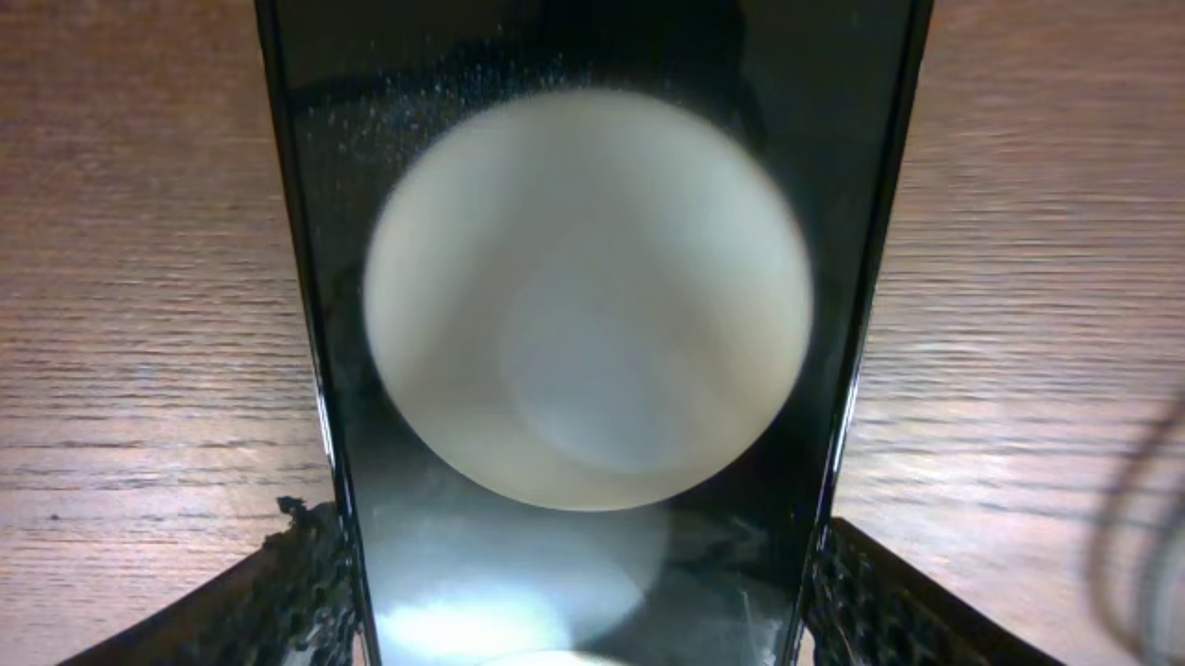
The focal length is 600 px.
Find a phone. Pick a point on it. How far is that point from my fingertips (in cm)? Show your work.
Where the fingertips would meet: at (587, 546), depth ≈ 9.5 cm
Phone: at (656, 583), depth ≈ 9.2 cm
Forward = object depth - fingertip depth = 9.2 - 9.5 = -0.3 cm
Right of the fingertips ≈ 1.1 cm
Down from the fingertips ≈ 0.5 cm
Straight-line distance = √(forward² + right² + down²) = √((-0.3)² + 1.1² + 0.5²) = 1.2 cm
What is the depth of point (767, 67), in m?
0.07
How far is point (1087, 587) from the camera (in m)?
0.15
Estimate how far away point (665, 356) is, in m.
0.08
